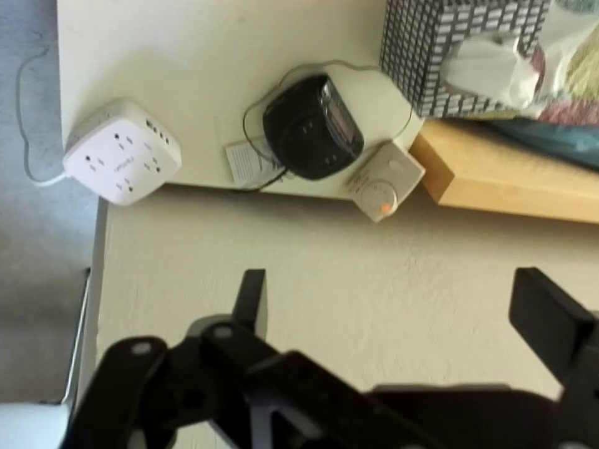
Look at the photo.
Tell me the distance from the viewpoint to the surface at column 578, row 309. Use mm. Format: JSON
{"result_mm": 126}
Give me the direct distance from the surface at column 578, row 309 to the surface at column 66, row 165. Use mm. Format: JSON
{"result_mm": 544}
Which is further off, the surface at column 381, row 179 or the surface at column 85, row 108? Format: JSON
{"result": "surface at column 381, row 179"}
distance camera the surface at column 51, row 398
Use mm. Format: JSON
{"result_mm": 2114}
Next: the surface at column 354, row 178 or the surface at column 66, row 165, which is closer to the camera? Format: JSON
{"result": "surface at column 66, row 165"}
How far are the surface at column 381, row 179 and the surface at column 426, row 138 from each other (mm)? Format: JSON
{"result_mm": 93}
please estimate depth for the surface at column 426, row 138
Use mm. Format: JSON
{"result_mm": 648}
